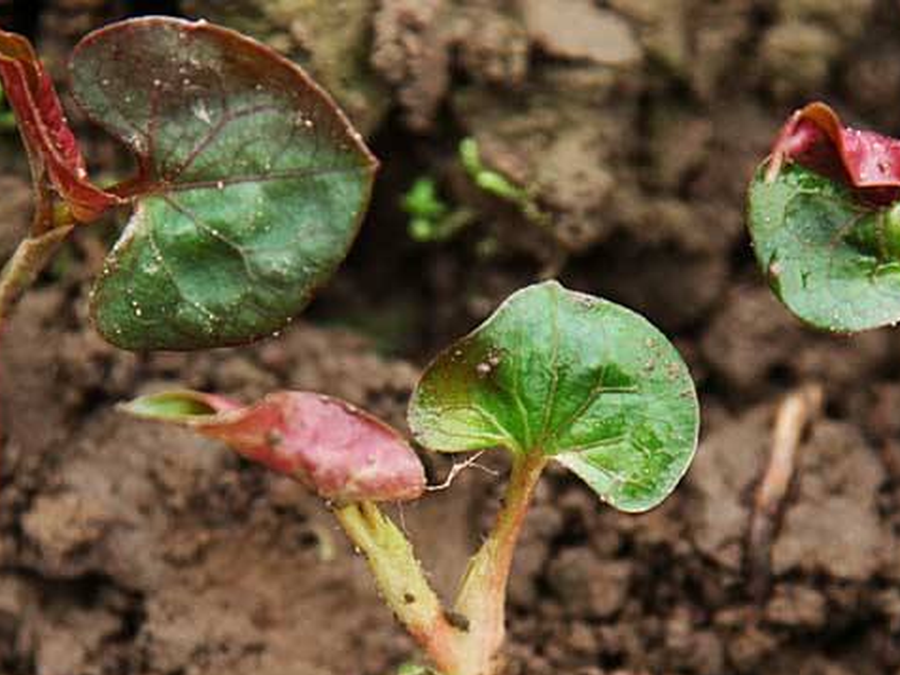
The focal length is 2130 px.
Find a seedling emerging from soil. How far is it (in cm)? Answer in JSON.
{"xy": [186, 197], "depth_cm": 24.3}
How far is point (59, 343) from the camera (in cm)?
29.4
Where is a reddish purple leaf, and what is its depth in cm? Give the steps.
Pixel: (301, 439)
Edge pixels: (123, 405), (422, 477)
Size in the image = √((422 - 123)² + (477 - 405)²) = 308 px
Physical size ≈ 3.4 cm
Distance from the camera = focal length × physical size / size in the image = 2130 × 3.4 / 308 = 23.5 cm
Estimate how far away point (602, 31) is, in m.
0.294
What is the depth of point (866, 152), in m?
0.244
